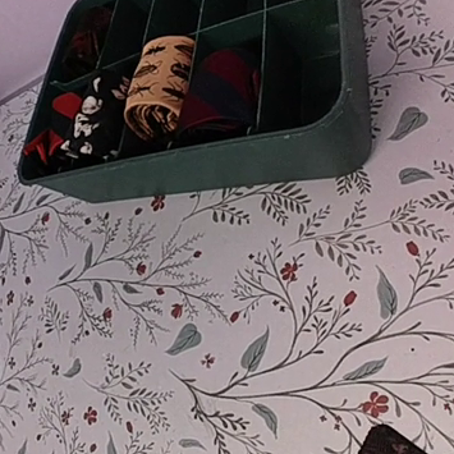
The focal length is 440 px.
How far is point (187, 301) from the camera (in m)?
0.334
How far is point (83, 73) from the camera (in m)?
0.409
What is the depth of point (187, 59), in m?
0.308
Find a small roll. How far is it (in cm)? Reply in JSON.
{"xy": [159, 88], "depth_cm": 29.8}
